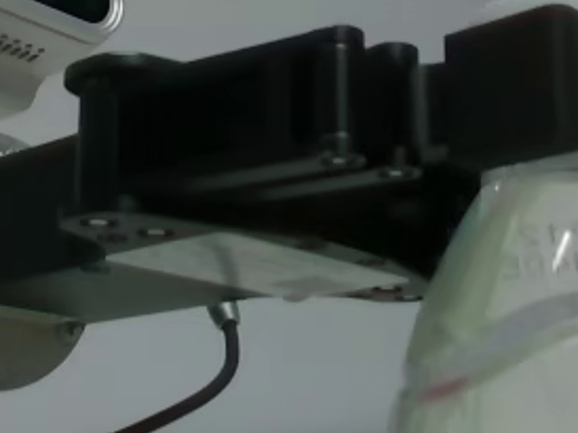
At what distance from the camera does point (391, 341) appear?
roughly 81.4 cm
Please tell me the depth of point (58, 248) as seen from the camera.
roughly 19.9 cm
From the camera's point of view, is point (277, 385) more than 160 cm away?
nope
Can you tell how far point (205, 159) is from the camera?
roughly 15.2 cm
